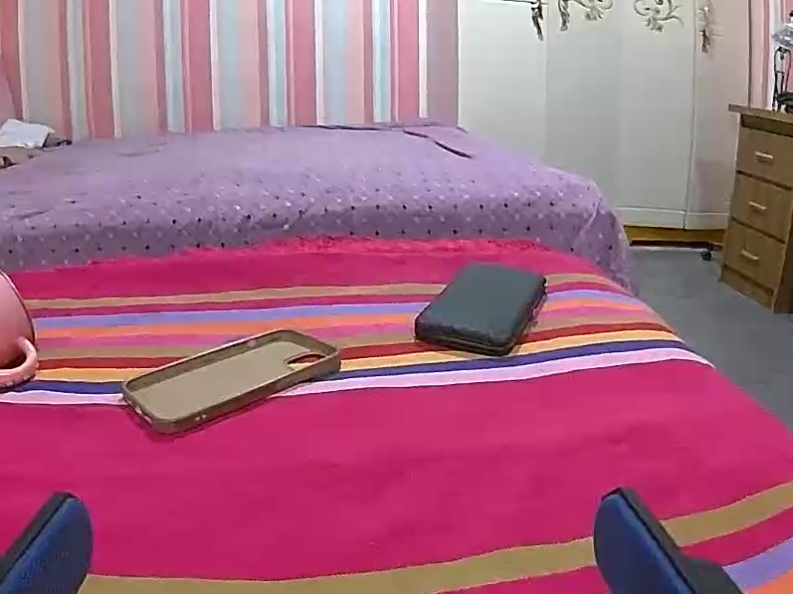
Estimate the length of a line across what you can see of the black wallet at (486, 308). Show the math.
Physical size ≈ 8.6 cm
Opposite edges: (433, 300), (536, 317)
Apparent size = √((536 − 433)² + (317 − 300)²) = 104 px
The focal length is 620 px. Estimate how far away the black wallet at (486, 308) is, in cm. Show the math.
Depth = focal length × physical size ÷ apparent size = 620 × 8.6 ÷ 104 = 51.3 cm
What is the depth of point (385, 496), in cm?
30.0
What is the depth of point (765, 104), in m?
2.366
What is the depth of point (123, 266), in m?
0.586
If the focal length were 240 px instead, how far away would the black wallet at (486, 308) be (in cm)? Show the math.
Depth = focal length × physical size ÷ apparent size = 240 × 8.6 ÷ 104 = 19.8 cm
